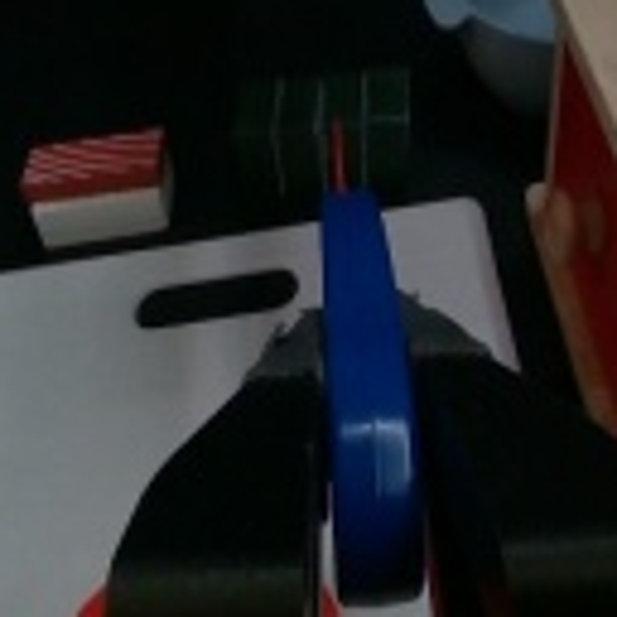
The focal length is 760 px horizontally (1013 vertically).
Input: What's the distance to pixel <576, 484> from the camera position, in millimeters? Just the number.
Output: 84
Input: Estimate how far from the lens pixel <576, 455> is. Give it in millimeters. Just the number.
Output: 88
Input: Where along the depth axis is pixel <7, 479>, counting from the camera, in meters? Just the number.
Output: 0.346
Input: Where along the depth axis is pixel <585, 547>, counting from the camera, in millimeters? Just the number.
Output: 75
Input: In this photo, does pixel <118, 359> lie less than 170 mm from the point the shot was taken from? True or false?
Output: false
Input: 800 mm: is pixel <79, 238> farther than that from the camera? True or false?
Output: false
